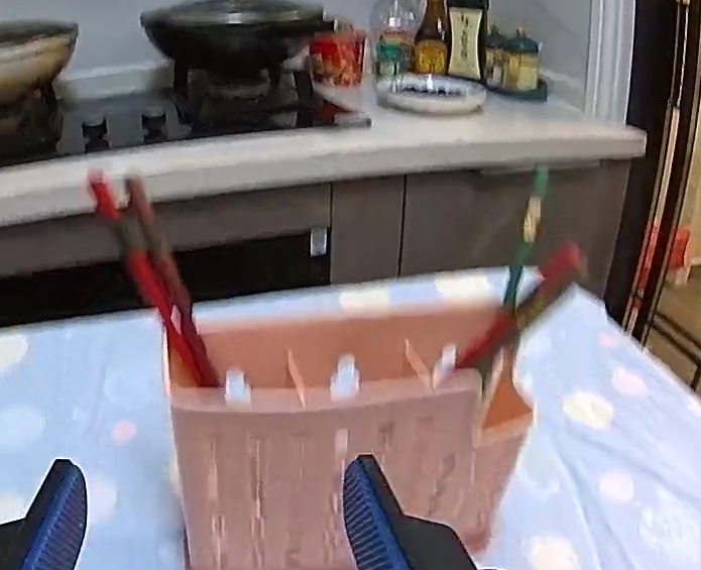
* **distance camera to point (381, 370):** 0.332 m
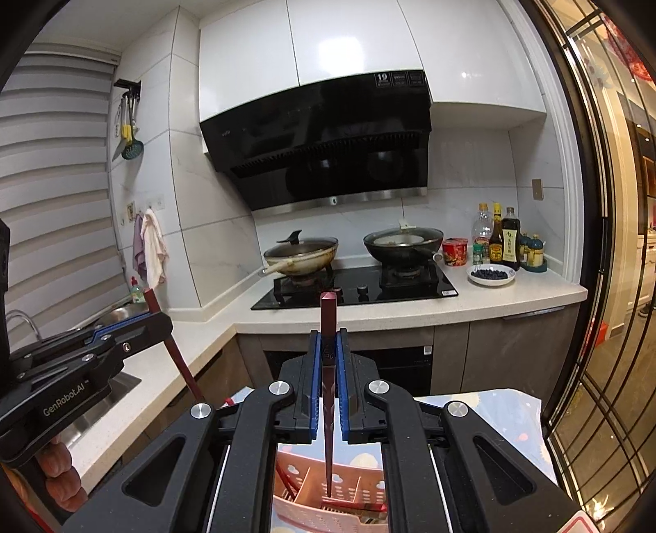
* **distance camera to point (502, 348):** 0.704 m
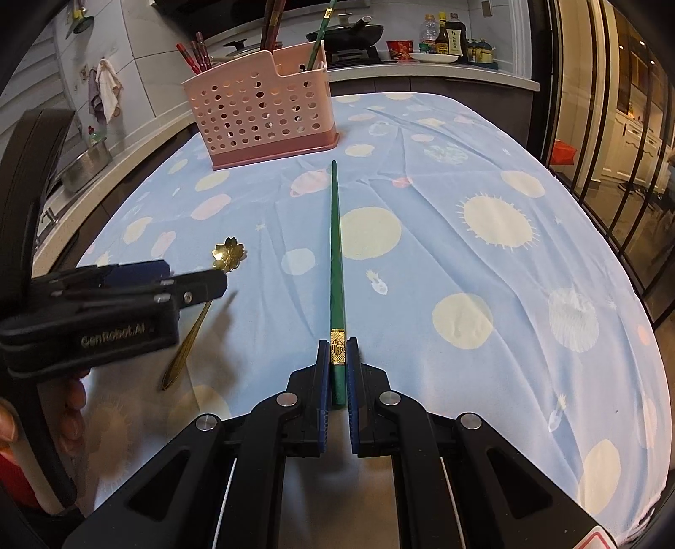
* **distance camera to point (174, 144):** 0.664 m
